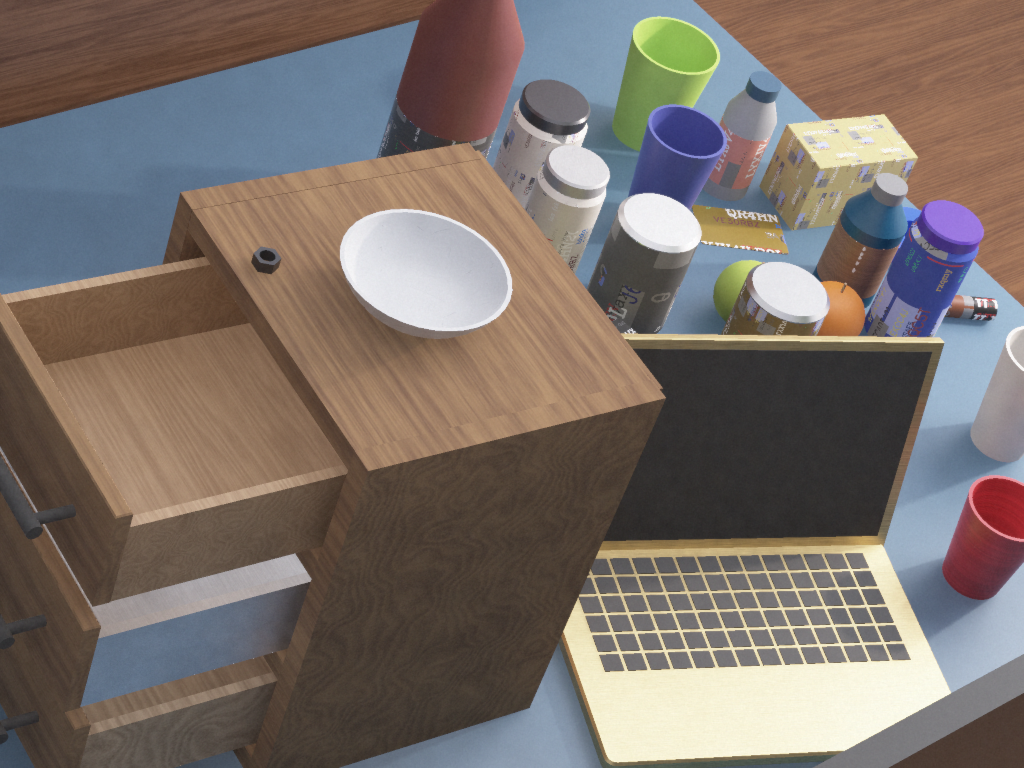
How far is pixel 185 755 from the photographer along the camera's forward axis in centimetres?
182.9

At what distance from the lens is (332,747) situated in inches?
73.54

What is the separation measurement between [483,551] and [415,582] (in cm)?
5.2

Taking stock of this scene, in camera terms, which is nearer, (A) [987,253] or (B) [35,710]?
(B) [35,710]

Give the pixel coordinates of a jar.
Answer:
(926,272)

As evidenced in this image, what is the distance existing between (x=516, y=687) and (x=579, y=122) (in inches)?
22.22

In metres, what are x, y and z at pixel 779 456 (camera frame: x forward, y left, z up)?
(2.114, -0.211, -0.057)

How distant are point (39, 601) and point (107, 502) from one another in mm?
143

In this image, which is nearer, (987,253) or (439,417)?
(439,417)

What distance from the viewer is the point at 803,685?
205.9 cm

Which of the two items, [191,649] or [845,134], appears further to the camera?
[845,134]

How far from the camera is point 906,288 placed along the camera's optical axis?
7.694 feet

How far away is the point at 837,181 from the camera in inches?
96.95

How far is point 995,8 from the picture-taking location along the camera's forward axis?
4.51 meters

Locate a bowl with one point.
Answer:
(424, 273)

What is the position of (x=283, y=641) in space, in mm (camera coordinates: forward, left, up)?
(1789, 153, -172)

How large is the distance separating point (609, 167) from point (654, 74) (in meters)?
0.10

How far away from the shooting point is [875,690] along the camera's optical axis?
81.74 inches

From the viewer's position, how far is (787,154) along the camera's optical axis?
247.6 centimetres
